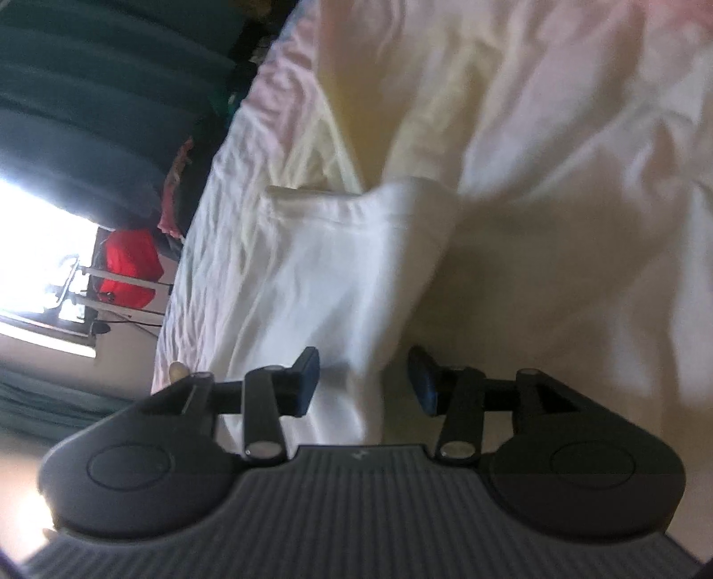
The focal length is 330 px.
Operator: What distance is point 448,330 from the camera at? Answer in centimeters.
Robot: 15.2 centimeters
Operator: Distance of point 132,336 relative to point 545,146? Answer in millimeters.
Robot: 1956 millimeters
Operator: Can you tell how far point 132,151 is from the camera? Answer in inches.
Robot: 44.4 inches
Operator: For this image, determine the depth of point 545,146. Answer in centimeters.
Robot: 14.6 centimeters
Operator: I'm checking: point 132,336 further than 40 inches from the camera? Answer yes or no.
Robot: yes
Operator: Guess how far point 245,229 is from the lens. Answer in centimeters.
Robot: 38.4 centimeters
